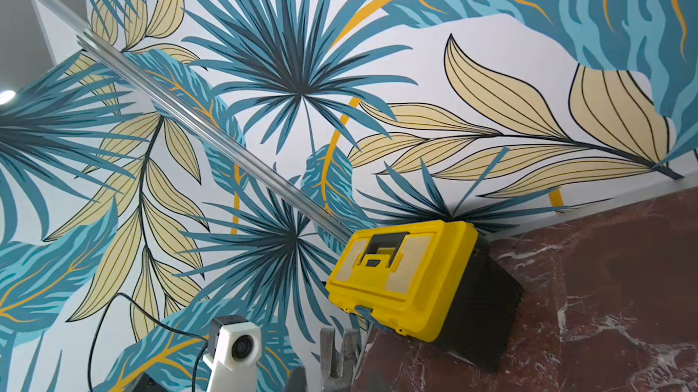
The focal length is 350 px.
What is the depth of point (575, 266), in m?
0.504
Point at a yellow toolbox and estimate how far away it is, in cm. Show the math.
Location: (422, 274)
Endpoints: (408, 335), (455, 222)
Span in pixels = sqrt((455 - 408)**2 + (335 - 222)**2) = 122 px
Physical span ~ 16.7 cm
Distance = focal length * physical span / span in pixels = 350 * 16.7 / 122 = 47.9 cm
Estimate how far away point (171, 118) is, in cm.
85.8
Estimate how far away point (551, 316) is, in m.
0.493
